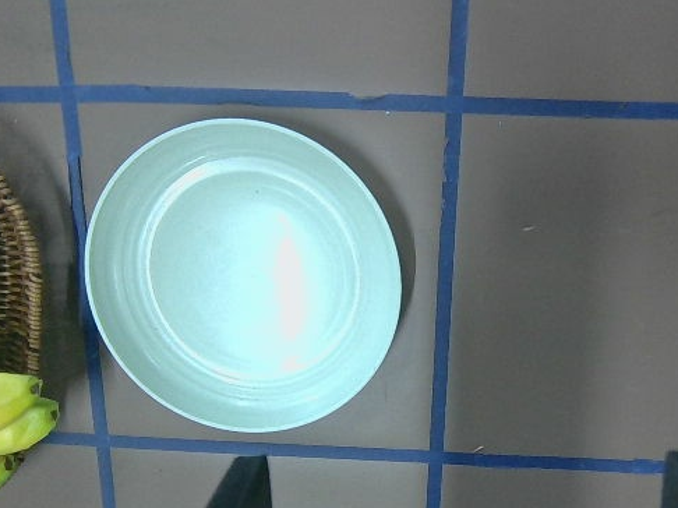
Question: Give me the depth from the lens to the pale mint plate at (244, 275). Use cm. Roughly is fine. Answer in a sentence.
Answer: In camera coordinates, the pale mint plate at (244, 275) has a depth of 42 cm.

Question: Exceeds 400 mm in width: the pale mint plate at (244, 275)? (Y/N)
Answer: N

